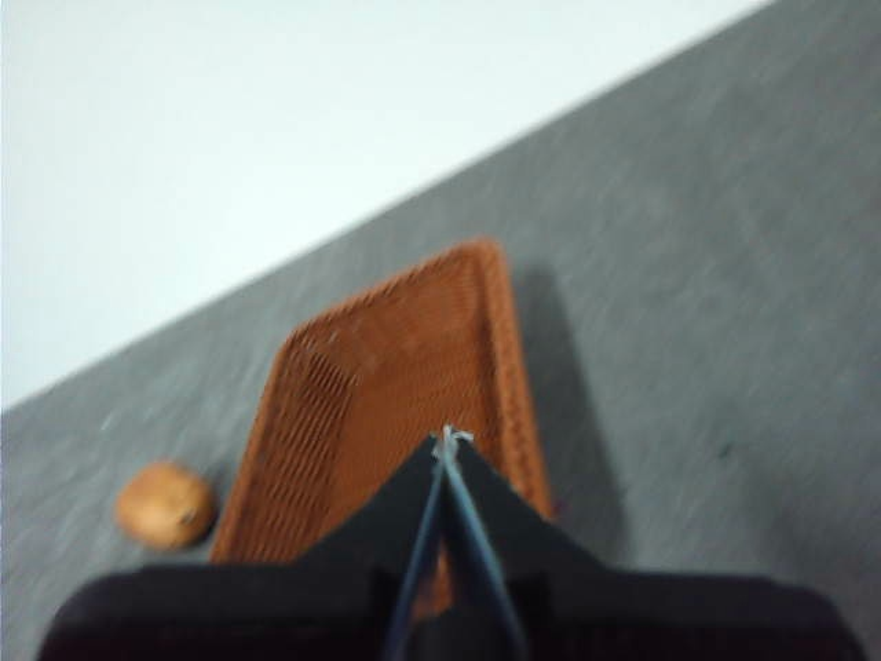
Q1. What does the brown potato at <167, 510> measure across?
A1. Roughly 6.8 cm.

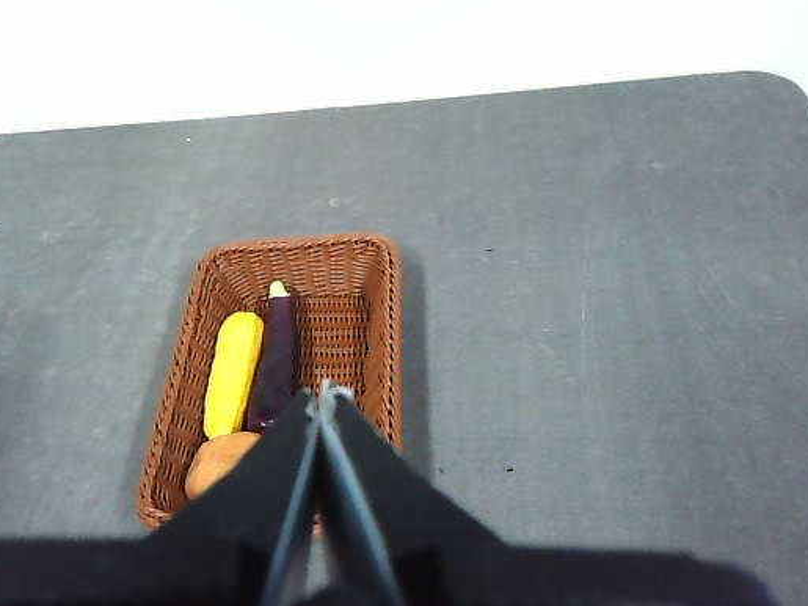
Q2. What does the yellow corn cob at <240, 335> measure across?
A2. Roughly 3.6 cm.

